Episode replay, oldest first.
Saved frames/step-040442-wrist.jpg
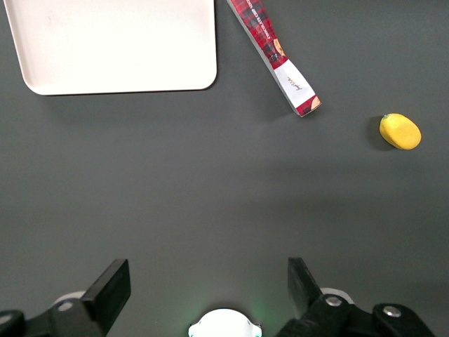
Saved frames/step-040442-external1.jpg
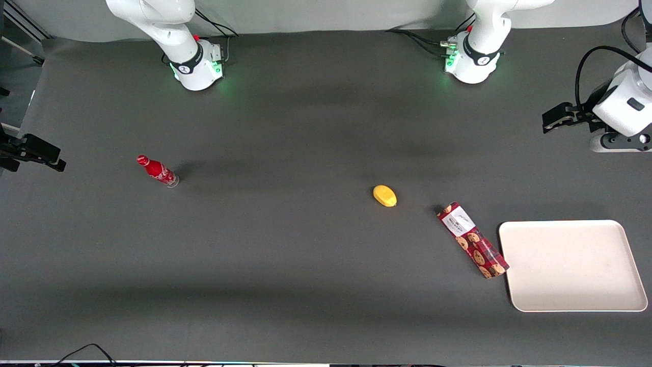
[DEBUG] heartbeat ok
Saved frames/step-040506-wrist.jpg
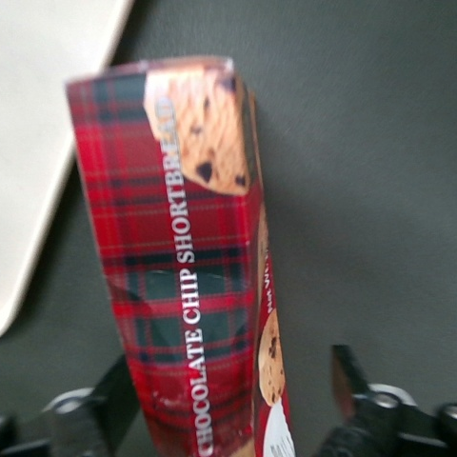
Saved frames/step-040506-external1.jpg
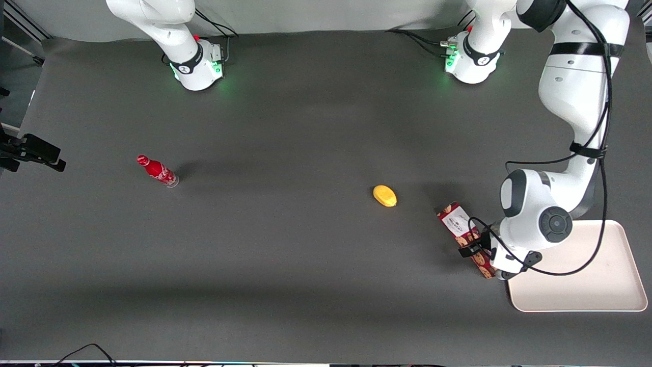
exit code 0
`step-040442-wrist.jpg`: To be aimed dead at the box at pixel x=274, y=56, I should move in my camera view up.
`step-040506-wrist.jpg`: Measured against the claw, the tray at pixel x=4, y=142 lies left.
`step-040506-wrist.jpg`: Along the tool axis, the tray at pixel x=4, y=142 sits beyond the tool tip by 1.3 cm.
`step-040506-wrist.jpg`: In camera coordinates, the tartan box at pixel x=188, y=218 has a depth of 9.7 cm.
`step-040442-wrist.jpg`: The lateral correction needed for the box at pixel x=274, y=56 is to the right.
